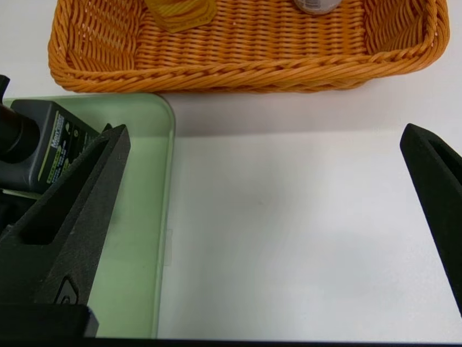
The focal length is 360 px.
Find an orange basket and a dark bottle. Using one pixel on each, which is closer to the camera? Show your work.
Orange basket: pixel (268, 48), depth ~ 34.6 cm
Dark bottle: pixel (31, 136), depth ~ 23.0 cm
Depths: 23.0 < 34.6
Answer: dark bottle
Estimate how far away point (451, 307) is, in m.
0.260
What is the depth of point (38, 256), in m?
0.069
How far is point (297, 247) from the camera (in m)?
0.290
